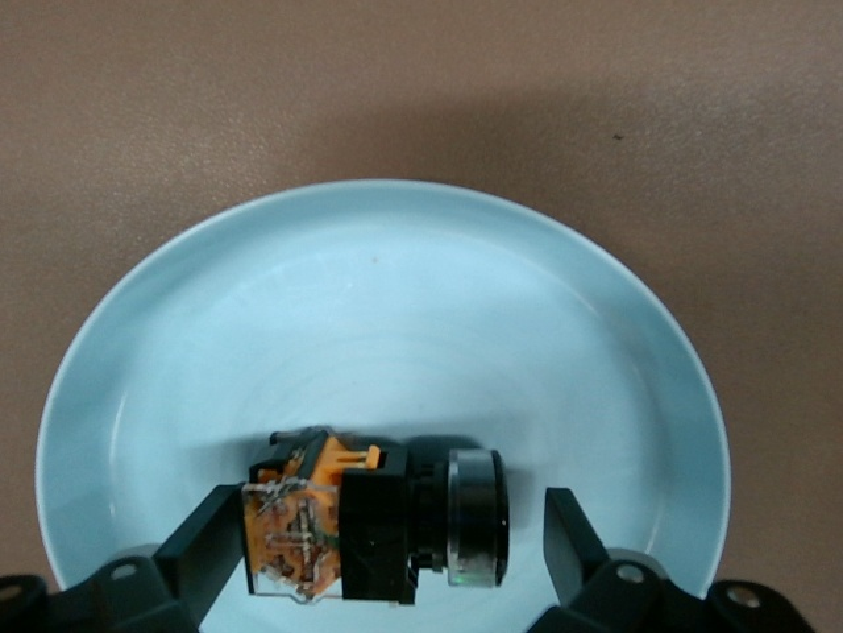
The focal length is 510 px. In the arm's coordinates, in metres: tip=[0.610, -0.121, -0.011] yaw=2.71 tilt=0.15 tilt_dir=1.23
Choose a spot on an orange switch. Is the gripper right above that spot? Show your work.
Orange switch: at (376, 521)
Going straight down, the gripper lands at: (393, 515)
Offset right in the picture ≈ -0.002 m
Offset up in the picture ≈ 0.022 m
Picture right, in the arm's axes = (cos(yaw), sin(yaw)) = (cos(2.71), sin(2.71)) = (-0.908, 0.418)
Picture up, in the arm's axes = (-sin(yaw), cos(yaw)) = (-0.418, -0.908)
Move = offset right × picture right + offset up × picture up = -0.002 × (-0.908, 0.418) + 0.022 × (-0.418, -0.908) = (-0.007, -0.021) m
New position = tip + move = (0.610, -0.121) + (-0.007, -0.021) = (0.603, -0.142) m
Length of the move = √((-0.007)² + (-0.021)²) = 0.022 m
Lined up (within 0.02 m)? 0.022 ≥ 0.02, so no
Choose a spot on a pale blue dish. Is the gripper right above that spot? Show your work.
Pale blue dish: at (394, 264)
Going straight down, the gripper lands at: (393, 515)
Offset right in the picture ≈ 0.004 m
Offset up in the picture ≈ 0.082 m
Picture right, in the arm's axes = (cos(yaw), sin(yaw)) = (cos(2.71), sin(2.71)) = (-0.908, 0.418)
Picture up, in the arm's axes = (-sin(yaw), cos(yaw)) = (-0.418, -0.908)
Move = offset right × picture right + offset up × picture up = 0.004 × (-0.908, 0.418) + 0.082 × (-0.418, -0.908) = (-0.038, -0.073) m
New position = tip + move = (0.610, -0.121) + (-0.038, -0.073) = (0.572, -0.194) m
Length of the move = √((-0.038)² + (-0.073)²) = 0.082 m
Lined up (within 0.02 m)? 0.082 ≥ 0.02, so no
